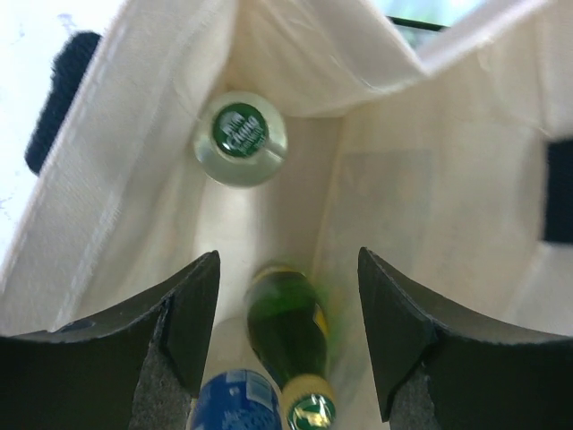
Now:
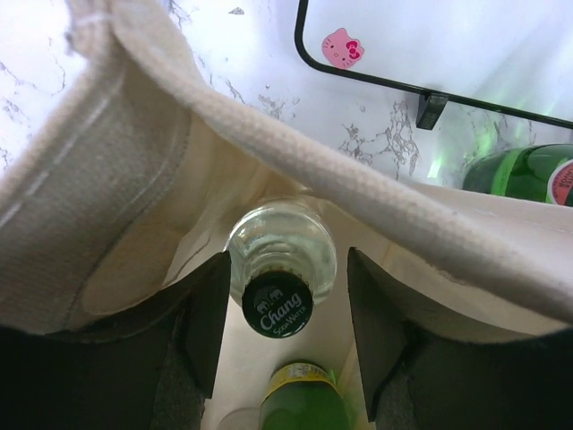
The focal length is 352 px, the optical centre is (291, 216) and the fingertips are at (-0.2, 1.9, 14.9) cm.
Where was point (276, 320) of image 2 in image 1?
[240, 139]
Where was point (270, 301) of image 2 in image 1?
[232, 124]
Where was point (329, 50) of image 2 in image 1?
out of view
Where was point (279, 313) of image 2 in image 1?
[240, 132]
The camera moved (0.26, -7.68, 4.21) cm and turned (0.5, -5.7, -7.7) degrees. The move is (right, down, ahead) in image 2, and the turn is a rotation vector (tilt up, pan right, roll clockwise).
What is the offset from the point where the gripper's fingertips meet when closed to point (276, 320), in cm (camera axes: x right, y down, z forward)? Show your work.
Match in image 1: (240, 139)
Lens distortion: small
Corrected for the turn = (240, 139) rotated by (-0.5, 5.7, 7.7) degrees = (286, 139)
Disparity in y = 139 - 320 = -181 px
Pixels from centre = 139 - 216 = -77 px
Depth = (focal length · move down - pixels from centre · move ahead) / disparity = (352 · (-7.68) - (-77) · 4.21) / (-181) = (-2703.36 - (-324.17)) / (-181) = -2379.19 / (-181) = 13.1 cm
Right of the camera = (x - centre x) · depth / focal length = (276 - 291) · 13.1 / 352 = -0.6 cm
Down from the camera = (y - centre y) · depth / focal length = (320 - 216) · 13.1 / 352 = 3.9 cm
Offset = (right, down, depth) - fingertips = (-0.6, 3.9, 13.1) - (-0.2, 1.9, 14.9) = (-0.4, 2.0, -1.8) cm
Is that point where the fingertips would close? maybe
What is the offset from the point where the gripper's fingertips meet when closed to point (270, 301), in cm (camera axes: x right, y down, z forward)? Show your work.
Match in image 1: (232, 124)
Lens distortion: small
Corrected for the turn = (232, 124) rotated by (-0.5, 5.7, 7.7) degrees = (280, 124)
Disparity in y = 124 - 301 = -177 px
Pixels from centre = 124 - 216 = -92 px
Depth = (focal length · move down - pixels from centre · move ahead) / disparity = (352 · (-7.68) - (-92) · 4.21) / (-177) = (-2703.36 - (-387.32)) / (-177) = -2316.04 / (-177) = 13.1 cm
Right of the camera = (x - centre x) · depth / focal length = (270 - 291) · 13.1 / 352 = -0.8 cm
Down from the camera = (y - centre y) · depth / focal length = (301 - 216) · 13.1 / 352 = 3.2 cm
Offset = (right, down, depth) - fingertips = (-0.8, 3.2, 13.1) - (-0.2, 1.9, 14.9) = (-0.6, 1.3, -1.8) cm
Is that point where the fingertips would close? yes
